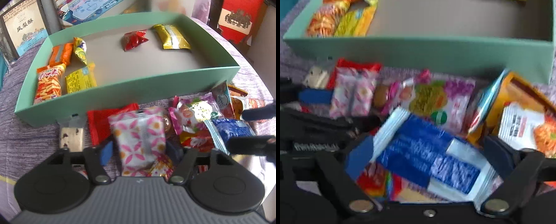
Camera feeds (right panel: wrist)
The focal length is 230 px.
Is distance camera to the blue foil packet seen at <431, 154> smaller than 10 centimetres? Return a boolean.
false
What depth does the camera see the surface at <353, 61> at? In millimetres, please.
approximately 290 millimetres
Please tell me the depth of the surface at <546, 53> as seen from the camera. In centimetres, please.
approximately 15.3 centimetres
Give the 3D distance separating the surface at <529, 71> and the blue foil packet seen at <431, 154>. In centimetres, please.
approximately 10.9 centimetres
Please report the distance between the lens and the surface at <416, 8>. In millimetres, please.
approximately 302 millimetres
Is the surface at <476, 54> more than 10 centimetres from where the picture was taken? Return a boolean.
true
